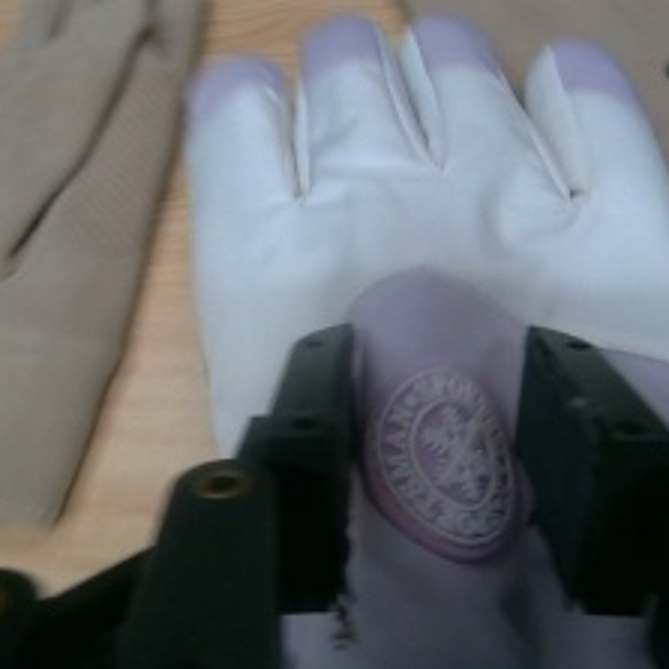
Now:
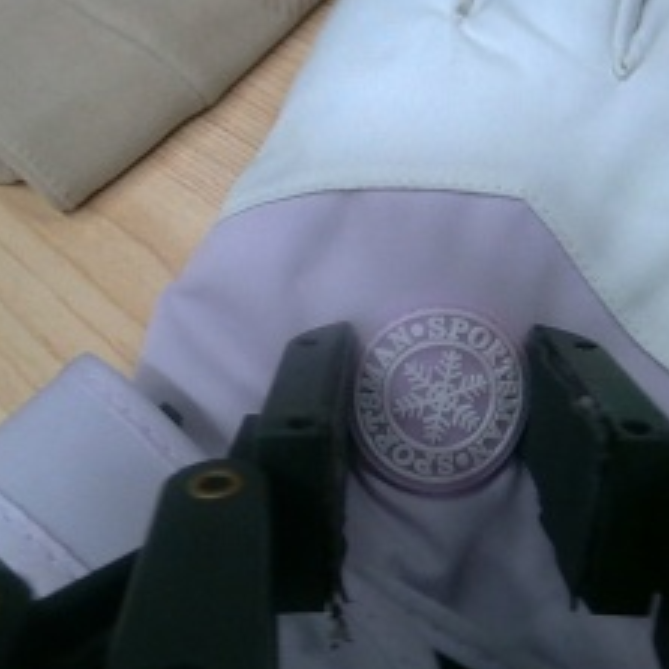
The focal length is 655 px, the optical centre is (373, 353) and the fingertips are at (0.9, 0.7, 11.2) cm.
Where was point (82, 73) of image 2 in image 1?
out of view
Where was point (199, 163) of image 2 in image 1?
[139, 414]
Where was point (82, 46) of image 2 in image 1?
out of view
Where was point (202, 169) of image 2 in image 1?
[145, 417]
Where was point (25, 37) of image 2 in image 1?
out of view
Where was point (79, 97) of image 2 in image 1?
[6, 422]
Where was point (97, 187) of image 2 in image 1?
[66, 488]
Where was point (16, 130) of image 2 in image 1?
out of view
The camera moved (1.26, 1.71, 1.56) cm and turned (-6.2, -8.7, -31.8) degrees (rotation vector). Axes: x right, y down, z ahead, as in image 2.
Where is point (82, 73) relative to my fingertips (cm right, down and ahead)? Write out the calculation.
In image 1: out of view, so can't triangulate
Depth by eye ≈ 15.4 cm
Right of the camera = (x - centre x) × depth / focal length = (82 - 373) × 15.4 / 655 = -6.8 cm
Down from the camera = (y - centre y) × depth / focal length = (73 - 353) × 15.4 / 655 = -6.6 cm
Offset = (right, down, depth) - fingertips = (-6.8, -6.6, 15.4) - (0.9, 0.7, 11.2) = (-7.7, -7.3, 4.2) cm
If I closed now, would that point be between the fingertips? no
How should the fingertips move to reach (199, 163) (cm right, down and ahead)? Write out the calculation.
In image 1: (139, 414)
Lens distortion: small
With the camera's turn undone = (139, 414) rotated by (6.2, 8.7, 31.8) degrees = (262, 244)
Disparity in y = 244 - 163 = 81 px
Pixels from centre = 244 - 353 = -109 px
Depth = (focal length × move down - pixels from centre × move ahead) / disparity = (655 × 1.71 - (-109) × 1.56) / 81 = (1120.05 - (-170.04)) / 81 = 1290.09 / 81 = 15.9 cm
Right of the camera = (x - centre x) × depth / focal length = (199 - 373) × 15.9 / 655 = -4.2 cm
Down from the camera = (y - centre y) × depth / focal length = (163 - 353) × 15.9 / 655 = -4.6 cm
Offset = (right, down, depth) - fingertips = (-4.2, -4.6, 15.9) - (0.9, 0.7, 11.2) = (-5.1, -5.3, 4.7) cm
If I closed now, would that point be between the fingertips? no
